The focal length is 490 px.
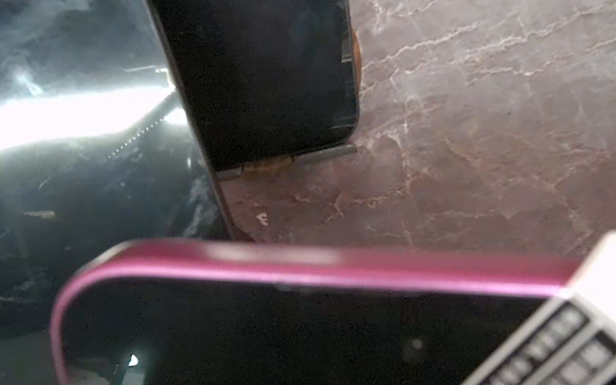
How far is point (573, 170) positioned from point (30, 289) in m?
0.203

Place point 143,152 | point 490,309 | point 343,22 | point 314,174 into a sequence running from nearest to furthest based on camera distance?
point 490,309, point 143,152, point 343,22, point 314,174

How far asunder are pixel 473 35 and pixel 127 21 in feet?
0.548

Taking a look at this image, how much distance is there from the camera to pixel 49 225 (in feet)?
0.407

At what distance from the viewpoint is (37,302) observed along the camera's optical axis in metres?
0.127

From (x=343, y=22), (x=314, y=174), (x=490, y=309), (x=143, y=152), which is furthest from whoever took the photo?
(x=314, y=174)

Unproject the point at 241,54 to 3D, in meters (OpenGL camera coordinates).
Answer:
(-0.022, 0.043, -0.177)

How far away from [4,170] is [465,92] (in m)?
0.179

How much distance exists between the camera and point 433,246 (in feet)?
0.665

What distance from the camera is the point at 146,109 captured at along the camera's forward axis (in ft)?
0.402

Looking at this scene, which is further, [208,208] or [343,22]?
[343,22]

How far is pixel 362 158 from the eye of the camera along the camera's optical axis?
220mm

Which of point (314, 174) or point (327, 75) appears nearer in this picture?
point (327, 75)

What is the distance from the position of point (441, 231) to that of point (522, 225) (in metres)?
0.034

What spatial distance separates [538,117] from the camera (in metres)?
0.217

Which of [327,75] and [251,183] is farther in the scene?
[251,183]

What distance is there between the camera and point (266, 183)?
22.1 centimetres

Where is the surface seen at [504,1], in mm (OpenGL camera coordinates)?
(93, 82, -238)

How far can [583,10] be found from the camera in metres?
0.232

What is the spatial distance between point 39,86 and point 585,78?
0.212m

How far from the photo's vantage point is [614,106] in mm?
214

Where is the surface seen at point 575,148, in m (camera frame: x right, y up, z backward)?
(0.117, 0.017, -0.210)

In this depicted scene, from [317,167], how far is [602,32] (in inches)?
5.62
